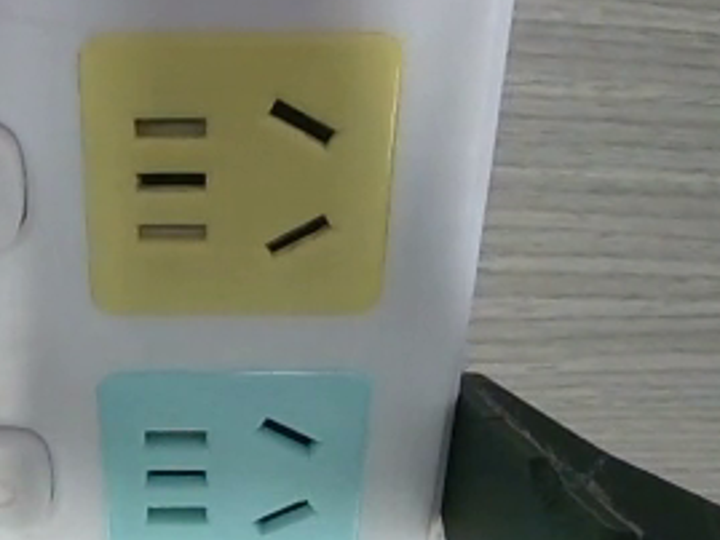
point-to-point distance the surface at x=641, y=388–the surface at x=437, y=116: 0.096 m
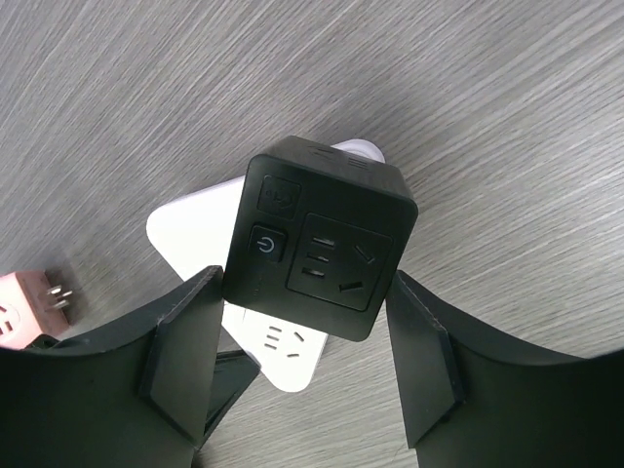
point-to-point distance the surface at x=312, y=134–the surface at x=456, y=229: 0.096 m
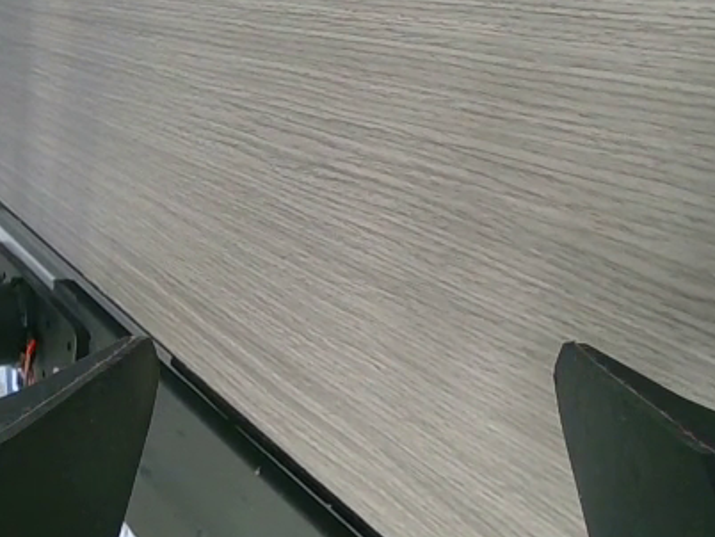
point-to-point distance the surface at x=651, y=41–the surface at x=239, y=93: 0.194 m
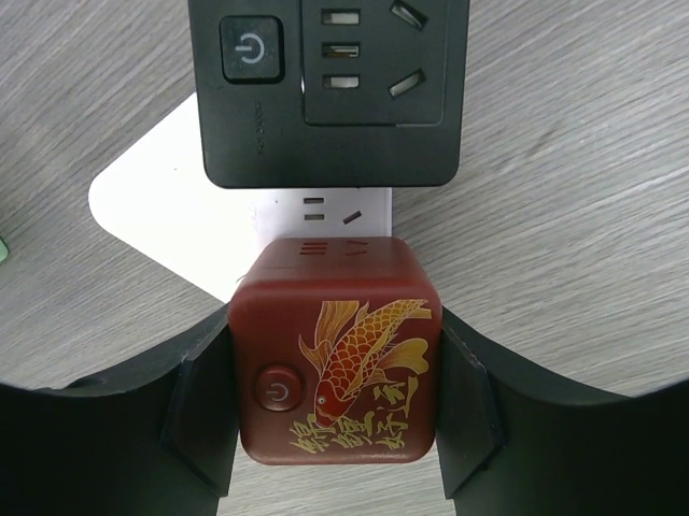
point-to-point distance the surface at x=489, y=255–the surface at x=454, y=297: 0.025 m
